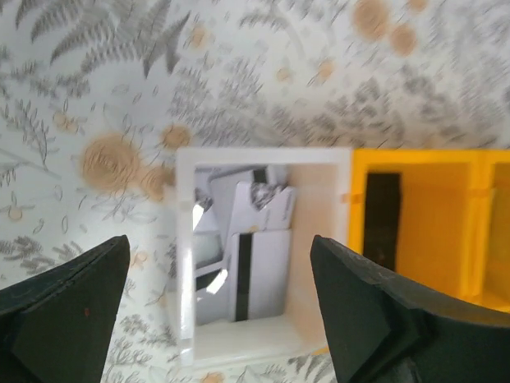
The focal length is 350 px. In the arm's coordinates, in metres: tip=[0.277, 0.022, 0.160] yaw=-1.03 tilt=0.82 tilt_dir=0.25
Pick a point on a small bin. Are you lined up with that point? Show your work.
Small bin: at (219, 344)
Going straight down, the gripper lands at: (188, 220)
Offset right in the picture ≈ 0.038 m
Offset up in the picture ≈ -0.117 m
Picture right, in the arm's axes = (cos(yaw), sin(yaw)) = (cos(-1.03), sin(-1.03)) = (0.515, -0.857)
Picture up, in the arm's axes = (-sin(yaw), cos(yaw)) = (0.857, 0.515)
Move = offset right · picture right + offset up · picture up = 0.038 · (0.515, -0.857) + (-0.117) · (0.857, 0.515) = (-0.081, -0.093) m
Goal = tip + move = (0.277, 0.022) + (-0.081, -0.093) = (0.196, -0.071) m
Length of the move = √((-0.081)² + (-0.093)²) = 0.123 m
Lined up (within 0.02 m)? 0.123 ≥ 0.02, so no
